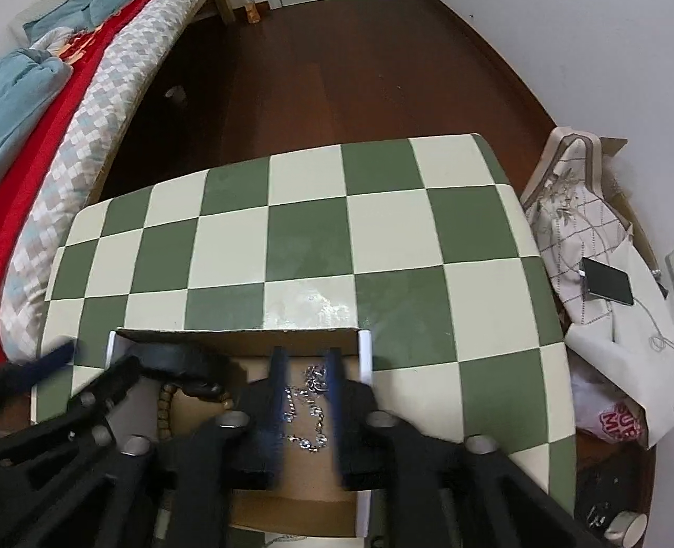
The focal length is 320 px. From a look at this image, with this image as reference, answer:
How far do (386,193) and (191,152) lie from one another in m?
0.964

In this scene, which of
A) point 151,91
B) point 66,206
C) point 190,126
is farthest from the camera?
point 151,91

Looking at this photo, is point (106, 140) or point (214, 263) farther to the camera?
point (106, 140)

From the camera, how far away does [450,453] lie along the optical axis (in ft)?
0.230

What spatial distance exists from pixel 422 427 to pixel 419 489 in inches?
6.95

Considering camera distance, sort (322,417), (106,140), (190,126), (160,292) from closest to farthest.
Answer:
1. (322,417)
2. (160,292)
3. (106,140)
4. (190,126)

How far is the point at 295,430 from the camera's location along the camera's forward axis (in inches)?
8.63

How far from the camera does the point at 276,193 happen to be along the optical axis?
0.309 metres

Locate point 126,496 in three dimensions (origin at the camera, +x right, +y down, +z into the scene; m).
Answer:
(-0.042, 0.047, 0.045)

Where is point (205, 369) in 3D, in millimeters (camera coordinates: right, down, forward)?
(-92, 68, 209)

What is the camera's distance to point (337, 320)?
9.92 inches

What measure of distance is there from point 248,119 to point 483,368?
110.2 centimetres

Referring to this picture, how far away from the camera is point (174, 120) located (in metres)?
1.105

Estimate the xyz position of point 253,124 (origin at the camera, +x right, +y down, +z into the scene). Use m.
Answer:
(-0.281, -0.522, 1.017)

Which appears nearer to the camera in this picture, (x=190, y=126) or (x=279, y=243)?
(x=279, y=243)

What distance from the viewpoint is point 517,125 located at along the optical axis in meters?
0.916

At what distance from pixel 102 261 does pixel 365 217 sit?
29.8 centimetres

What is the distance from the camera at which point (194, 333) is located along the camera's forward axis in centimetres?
19.2

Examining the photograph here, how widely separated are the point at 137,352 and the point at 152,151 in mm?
1138

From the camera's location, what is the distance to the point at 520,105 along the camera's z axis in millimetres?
958

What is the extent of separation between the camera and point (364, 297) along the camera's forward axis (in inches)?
10.14

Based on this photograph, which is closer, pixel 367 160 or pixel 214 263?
pixel 214 263

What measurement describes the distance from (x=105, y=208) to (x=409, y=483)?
44.4 cm
